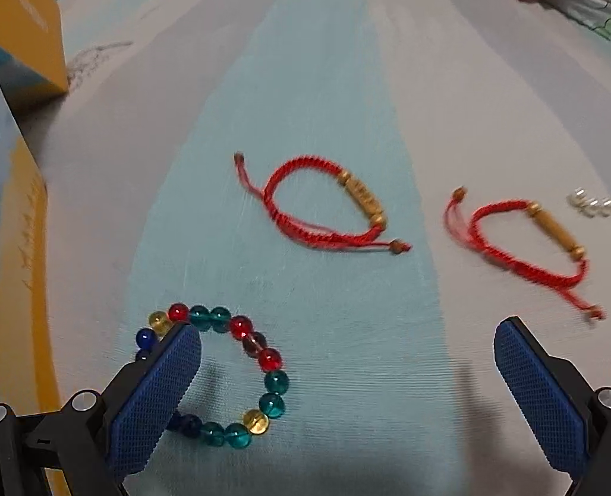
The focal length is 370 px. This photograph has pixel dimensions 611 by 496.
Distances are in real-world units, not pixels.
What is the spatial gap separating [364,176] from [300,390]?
0.123 meters

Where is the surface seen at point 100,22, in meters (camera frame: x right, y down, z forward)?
(-0.399, -0.406, 0.507)

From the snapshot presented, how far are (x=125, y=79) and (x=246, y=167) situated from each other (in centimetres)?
22.8

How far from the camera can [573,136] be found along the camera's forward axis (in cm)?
23.3

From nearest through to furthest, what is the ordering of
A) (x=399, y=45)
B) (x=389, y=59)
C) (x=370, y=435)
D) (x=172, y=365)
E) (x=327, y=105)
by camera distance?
(x=172, y=365) < (x=370, y=435) < (x=327, y=105) < (x=389, y=59) < (x=399, y=45)

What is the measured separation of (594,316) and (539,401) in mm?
103

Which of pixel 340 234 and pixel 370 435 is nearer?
pixel 370 435

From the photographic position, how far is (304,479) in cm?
11.8

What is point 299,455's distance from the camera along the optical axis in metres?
0.124

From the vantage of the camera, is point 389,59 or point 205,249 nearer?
point 205,249

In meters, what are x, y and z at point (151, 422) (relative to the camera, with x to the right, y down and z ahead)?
(-0.040, 0.044, 0.080)

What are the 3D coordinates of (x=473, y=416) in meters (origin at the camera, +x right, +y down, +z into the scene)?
(0.066, 0.070, 0.126)

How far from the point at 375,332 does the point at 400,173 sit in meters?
0.100

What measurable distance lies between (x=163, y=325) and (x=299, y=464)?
8.2 cm

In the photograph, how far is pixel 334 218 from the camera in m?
0.185

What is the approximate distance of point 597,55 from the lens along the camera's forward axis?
0.392 metres

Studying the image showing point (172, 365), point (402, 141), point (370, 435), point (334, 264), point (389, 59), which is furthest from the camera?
point (389, 59)

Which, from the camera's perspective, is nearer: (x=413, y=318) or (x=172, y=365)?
(x=172, y=365)

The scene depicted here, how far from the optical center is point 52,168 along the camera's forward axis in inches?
9.20

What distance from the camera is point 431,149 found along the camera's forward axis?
22.0 cm

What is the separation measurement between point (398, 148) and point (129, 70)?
0.313 meters

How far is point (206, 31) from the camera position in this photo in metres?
0.397

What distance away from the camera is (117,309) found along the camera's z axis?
0.529ft
